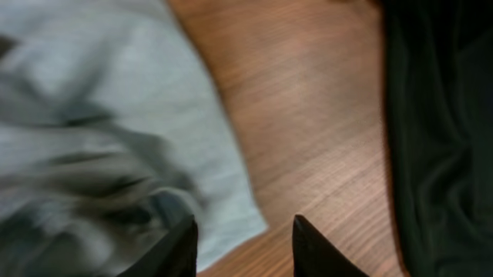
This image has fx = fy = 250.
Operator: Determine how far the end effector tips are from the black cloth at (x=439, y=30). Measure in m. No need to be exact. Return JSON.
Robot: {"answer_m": 0.30}
